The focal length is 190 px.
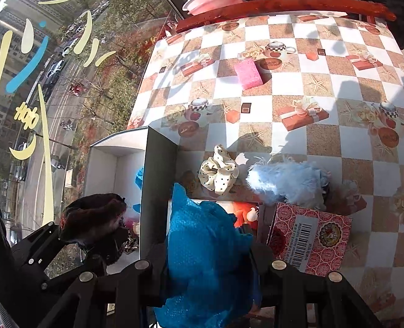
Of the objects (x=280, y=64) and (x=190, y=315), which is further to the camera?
(x=280, y=64)

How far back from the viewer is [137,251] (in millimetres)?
388

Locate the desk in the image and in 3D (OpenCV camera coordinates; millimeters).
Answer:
[347,154], at (253, -22, 260)

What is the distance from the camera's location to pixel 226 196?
13.31 inches

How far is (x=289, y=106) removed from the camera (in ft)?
1.082

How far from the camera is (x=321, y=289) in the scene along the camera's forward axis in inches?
2.17

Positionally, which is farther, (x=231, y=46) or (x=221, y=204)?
(x=231, y=46)

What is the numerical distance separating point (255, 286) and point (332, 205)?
10.55 inches

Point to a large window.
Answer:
(24, 71)

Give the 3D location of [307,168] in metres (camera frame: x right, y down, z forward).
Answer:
(0.126, 0.004, 0.203)

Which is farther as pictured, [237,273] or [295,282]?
[237,273]

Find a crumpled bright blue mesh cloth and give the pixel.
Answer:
(206, 265)

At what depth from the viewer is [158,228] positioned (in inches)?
12.71

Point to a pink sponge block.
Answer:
(249,74)

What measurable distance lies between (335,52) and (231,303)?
19.93 inches

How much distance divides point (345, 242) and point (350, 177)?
0.183 m

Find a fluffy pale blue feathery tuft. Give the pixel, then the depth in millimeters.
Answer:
[289,182], 223 millimeters

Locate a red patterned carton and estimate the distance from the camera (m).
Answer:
(310,240), 0.136 m

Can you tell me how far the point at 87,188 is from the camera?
0.393m

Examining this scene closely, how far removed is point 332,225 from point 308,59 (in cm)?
37.9

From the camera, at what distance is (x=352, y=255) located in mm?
211

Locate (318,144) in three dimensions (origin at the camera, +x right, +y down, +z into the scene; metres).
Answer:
(0.204, -0.037, 0.289)

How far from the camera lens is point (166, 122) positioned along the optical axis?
0.454m
